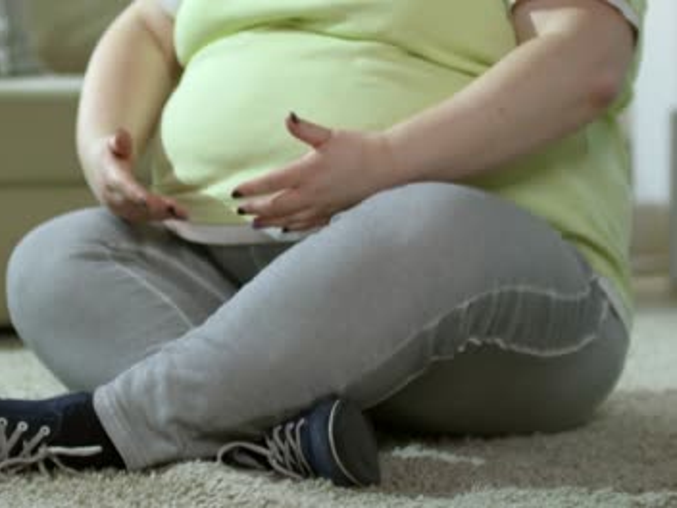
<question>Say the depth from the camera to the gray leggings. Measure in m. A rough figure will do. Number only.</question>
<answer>2.4</answer>
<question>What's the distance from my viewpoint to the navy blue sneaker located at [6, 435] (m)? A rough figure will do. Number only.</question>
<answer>2.5</answer>
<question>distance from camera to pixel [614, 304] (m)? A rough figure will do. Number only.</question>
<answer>2.7</answer>
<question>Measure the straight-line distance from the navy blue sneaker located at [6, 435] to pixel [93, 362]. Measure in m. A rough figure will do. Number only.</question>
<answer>0.3</answer>
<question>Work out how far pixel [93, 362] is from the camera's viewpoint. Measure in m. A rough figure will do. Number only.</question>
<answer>2.7</answer>
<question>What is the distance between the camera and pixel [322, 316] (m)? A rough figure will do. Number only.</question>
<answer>2.4</answer>
